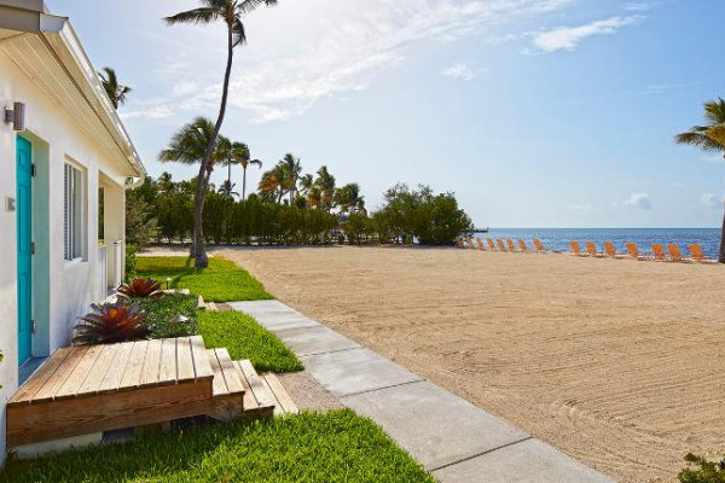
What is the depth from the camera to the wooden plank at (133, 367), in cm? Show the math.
Edge pixels: (136, 341), (132, 386)
True size across the line of sight ~ 34.9 cm
Apparent size = sqrt((136 - 132)**2 + (386 - 341)**2) = 45 px
Focal length ~ 450 px
Distance from the camera = focal length * true size / apparent size = 450 * 34.9 / 45 = 349.0 cm
